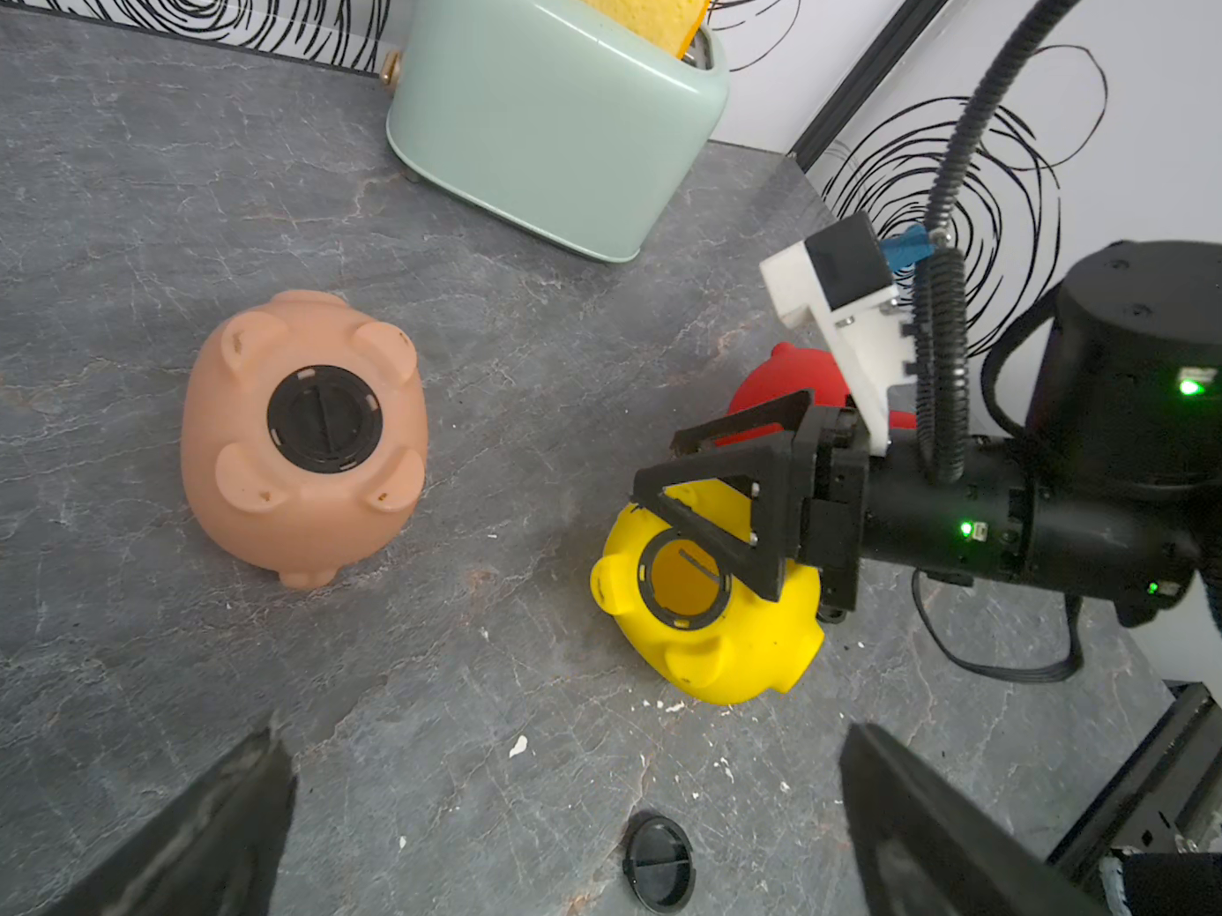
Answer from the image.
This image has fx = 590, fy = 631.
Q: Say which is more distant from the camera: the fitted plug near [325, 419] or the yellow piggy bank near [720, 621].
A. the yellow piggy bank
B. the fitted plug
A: A. the yellow piggy bank
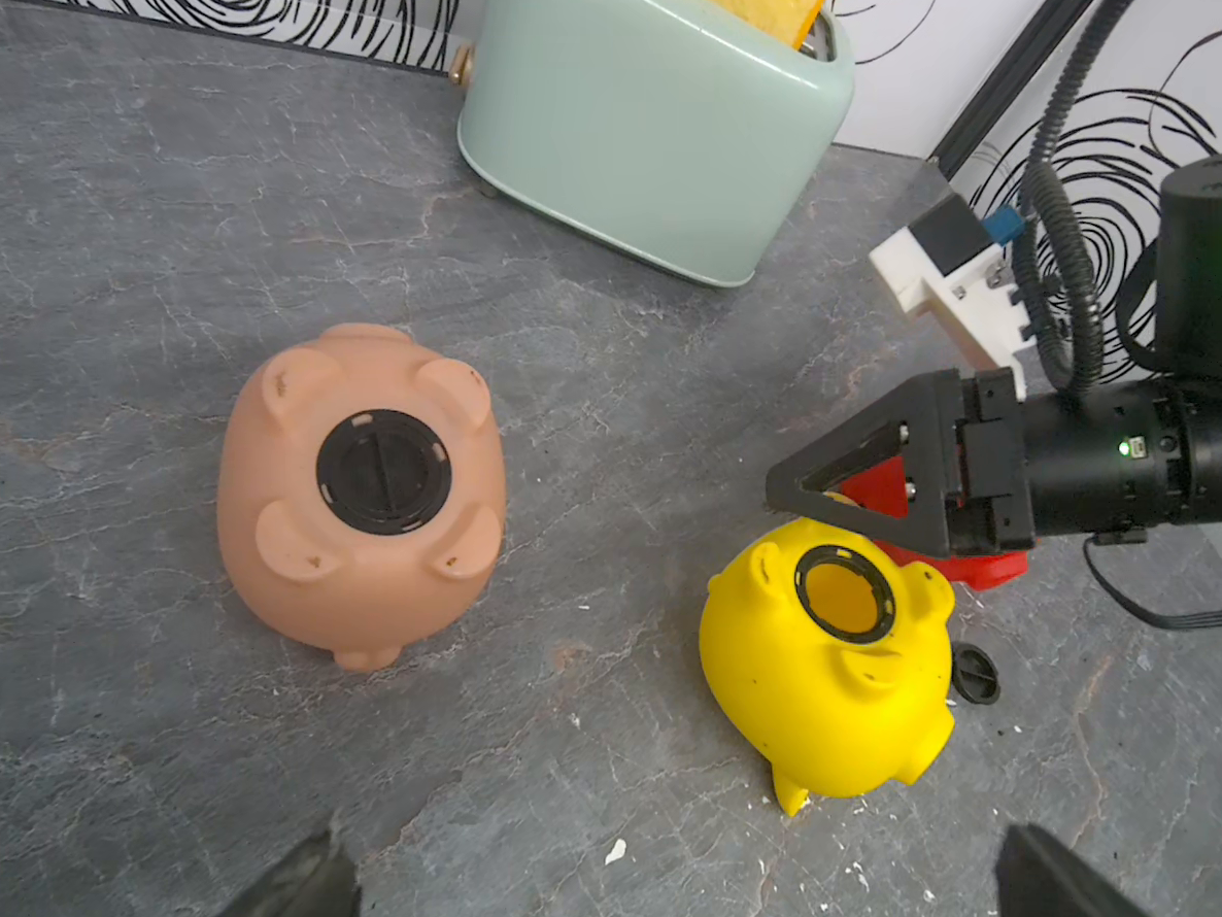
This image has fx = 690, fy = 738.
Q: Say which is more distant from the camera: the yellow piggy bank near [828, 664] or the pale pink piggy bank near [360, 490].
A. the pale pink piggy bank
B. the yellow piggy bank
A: B. the yellow piggy bank
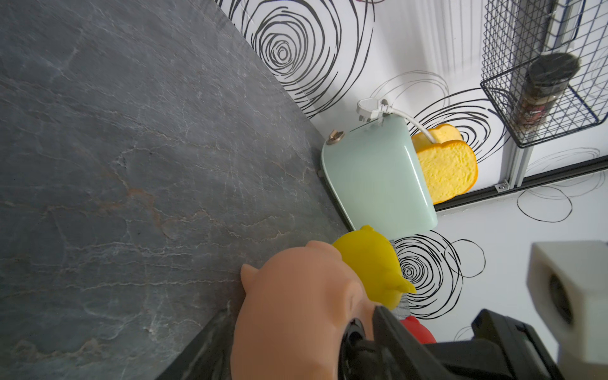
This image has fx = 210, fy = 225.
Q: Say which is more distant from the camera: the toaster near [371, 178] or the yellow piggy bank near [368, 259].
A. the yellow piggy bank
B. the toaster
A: B. the toaster
